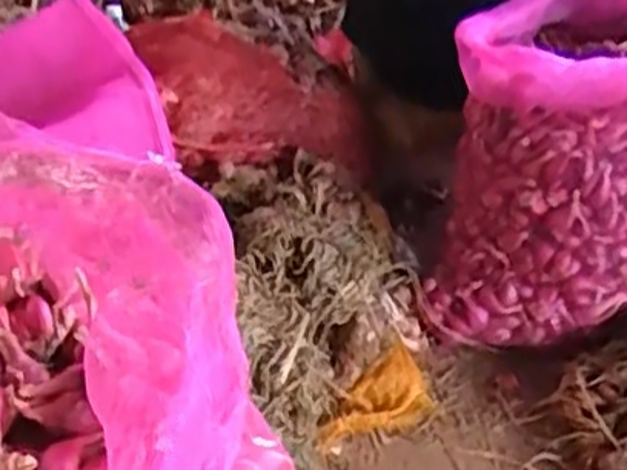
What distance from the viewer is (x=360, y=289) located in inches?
48.24

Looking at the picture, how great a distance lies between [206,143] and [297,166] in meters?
0.140

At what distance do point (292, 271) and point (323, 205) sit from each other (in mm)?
177

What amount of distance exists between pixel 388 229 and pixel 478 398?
312 millimetres

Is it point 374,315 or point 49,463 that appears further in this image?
point 374,315

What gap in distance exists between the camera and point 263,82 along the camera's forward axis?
4.815 feet

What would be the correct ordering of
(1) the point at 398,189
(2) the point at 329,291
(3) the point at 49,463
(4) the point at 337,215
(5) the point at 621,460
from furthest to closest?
1. (1) the point at 398,189
2. (4) the point at 337,215
3. (2) the point at 329,291
4. (5) the point at 621,460
5. (3) the point at 49,463

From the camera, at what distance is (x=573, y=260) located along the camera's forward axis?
1.191 m

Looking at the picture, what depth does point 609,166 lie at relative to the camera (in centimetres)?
115.6

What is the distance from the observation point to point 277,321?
1164 mm

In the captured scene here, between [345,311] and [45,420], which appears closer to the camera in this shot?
[45,420]

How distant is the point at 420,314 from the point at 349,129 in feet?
1.217

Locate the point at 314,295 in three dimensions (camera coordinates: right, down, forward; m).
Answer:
(0.001, 0.076, 1.194)

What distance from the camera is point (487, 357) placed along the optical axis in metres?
1.274

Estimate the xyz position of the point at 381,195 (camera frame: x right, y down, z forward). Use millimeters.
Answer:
(111, -63, 1543)

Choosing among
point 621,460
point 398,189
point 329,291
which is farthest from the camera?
point 398,189

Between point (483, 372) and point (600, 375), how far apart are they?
158 mm

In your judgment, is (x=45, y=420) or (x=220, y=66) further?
(x=220, y=66)

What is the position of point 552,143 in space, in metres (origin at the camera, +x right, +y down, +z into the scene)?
(0.293, -0.112, 1.161)

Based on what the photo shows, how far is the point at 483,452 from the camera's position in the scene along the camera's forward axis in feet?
3.696

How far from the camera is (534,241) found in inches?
48.09

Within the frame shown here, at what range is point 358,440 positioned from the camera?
3.742 ft

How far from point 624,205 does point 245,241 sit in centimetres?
48.4
